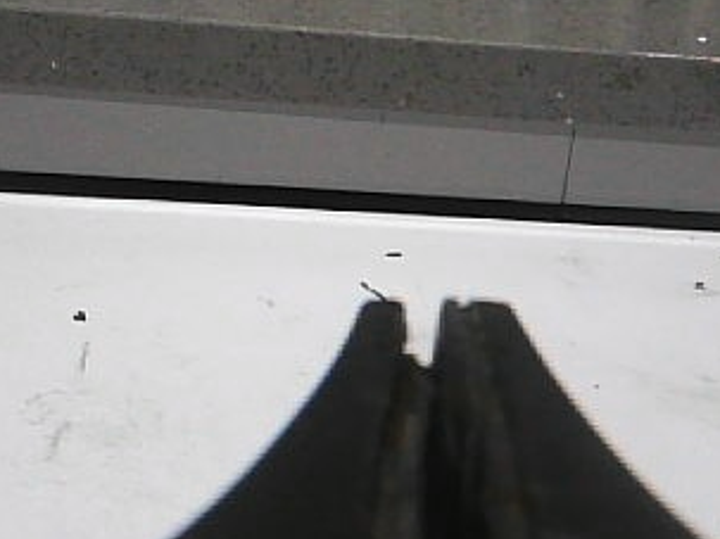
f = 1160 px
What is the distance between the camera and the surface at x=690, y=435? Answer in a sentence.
The surface at x=690, y=435 sits 45.0cm from the camera.
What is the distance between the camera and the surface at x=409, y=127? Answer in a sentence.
The surface at x=409, y=127 sits 58.6cm from the camera.
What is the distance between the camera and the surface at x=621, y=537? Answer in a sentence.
The surface at x=621, y=537 sits 7.5cm from the camera.
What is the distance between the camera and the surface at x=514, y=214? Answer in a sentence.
The surface at x=514, y=214 sits 61.5cm from the camera.
